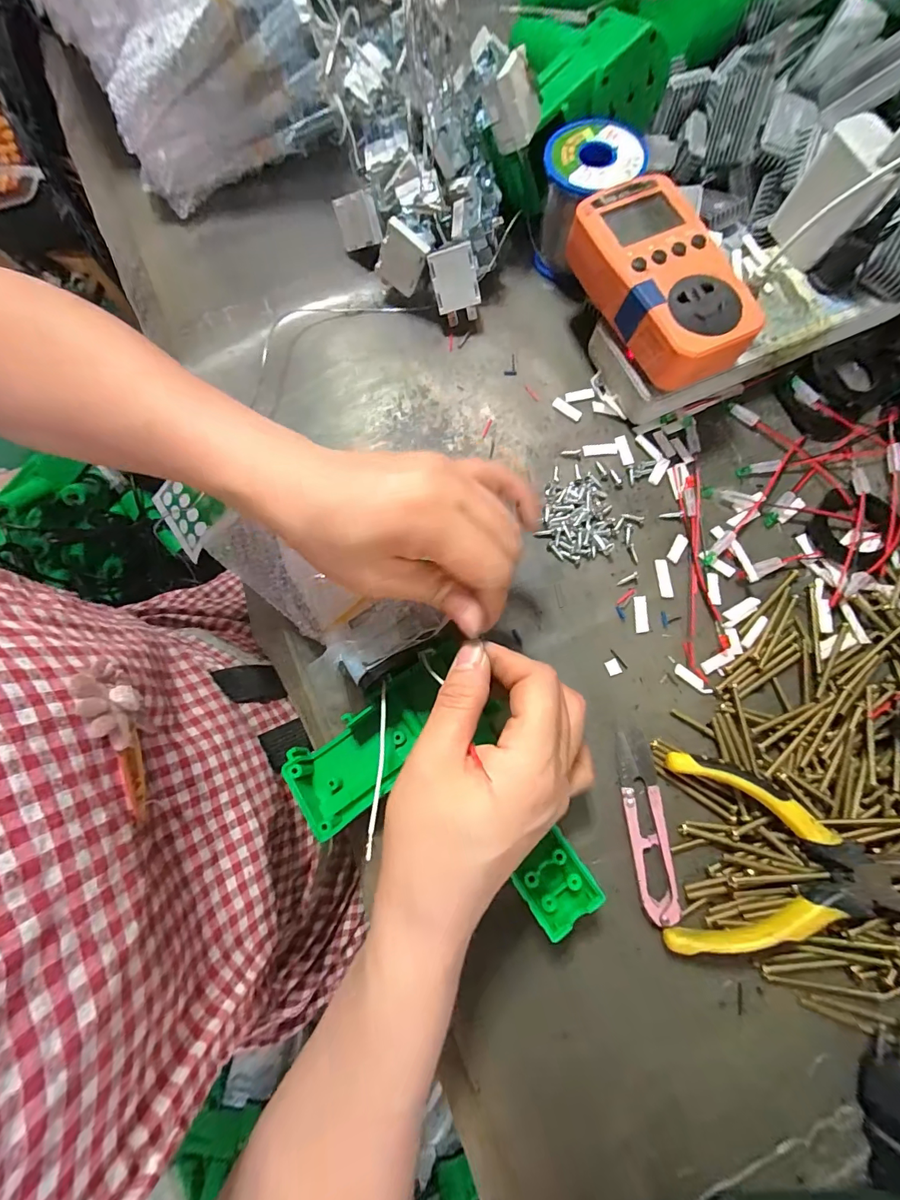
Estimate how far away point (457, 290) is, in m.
0.305
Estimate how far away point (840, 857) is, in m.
0.214
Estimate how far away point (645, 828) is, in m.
0.243
